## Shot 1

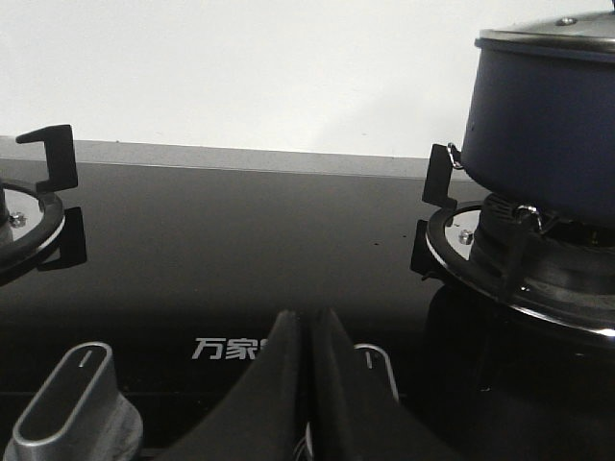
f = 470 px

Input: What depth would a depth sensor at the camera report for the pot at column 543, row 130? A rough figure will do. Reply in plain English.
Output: That's 0.25 m.
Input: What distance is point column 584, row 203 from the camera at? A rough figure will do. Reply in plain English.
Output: I'd estimate 0.25 m.
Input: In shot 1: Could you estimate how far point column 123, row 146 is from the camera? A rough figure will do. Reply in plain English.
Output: About 0.54 m from the camera.
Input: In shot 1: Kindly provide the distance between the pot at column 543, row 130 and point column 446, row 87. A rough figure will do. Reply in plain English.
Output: The distance is about 0.31 m.
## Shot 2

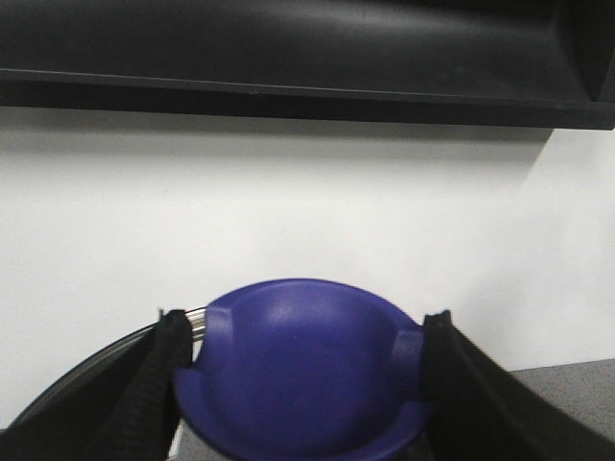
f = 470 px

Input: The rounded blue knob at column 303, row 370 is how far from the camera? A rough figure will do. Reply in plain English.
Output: Depth: 0.12 m.
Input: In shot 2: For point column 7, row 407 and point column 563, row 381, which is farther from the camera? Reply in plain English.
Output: point column 563, row 381
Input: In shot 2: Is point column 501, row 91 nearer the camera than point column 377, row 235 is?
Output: Yes
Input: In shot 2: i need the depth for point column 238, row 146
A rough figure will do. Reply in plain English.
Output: Estimated at 0.39 m.
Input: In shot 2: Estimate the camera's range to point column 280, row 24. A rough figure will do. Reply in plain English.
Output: 0.34 m.
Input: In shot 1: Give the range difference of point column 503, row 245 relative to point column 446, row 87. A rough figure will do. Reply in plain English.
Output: That's about -0.24 m.
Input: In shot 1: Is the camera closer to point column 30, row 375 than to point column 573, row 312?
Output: Yes
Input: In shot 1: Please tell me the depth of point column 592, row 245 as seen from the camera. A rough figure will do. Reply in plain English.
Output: Depth: 0.28 m.
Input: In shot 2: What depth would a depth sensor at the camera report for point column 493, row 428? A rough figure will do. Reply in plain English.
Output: Approximately 0.08 m.
